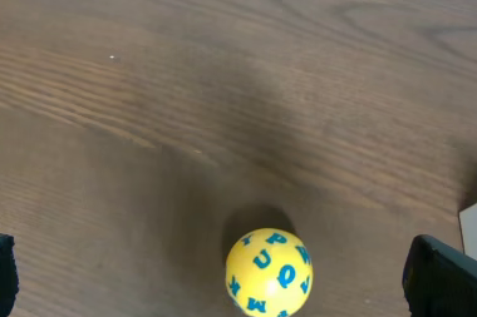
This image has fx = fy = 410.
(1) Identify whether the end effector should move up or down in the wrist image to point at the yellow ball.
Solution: down
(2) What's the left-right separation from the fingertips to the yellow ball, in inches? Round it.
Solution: 2 to the right
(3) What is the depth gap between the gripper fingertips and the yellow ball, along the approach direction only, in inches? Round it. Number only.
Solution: 5
